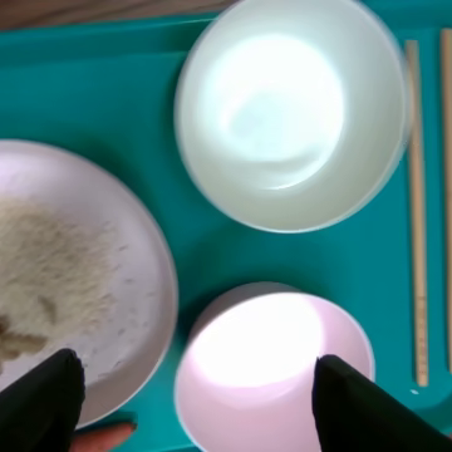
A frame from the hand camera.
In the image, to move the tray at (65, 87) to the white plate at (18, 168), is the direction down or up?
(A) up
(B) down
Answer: B
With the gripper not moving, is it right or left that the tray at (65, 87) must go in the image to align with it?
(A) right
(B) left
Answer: A
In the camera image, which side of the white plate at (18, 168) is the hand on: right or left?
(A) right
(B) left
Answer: A
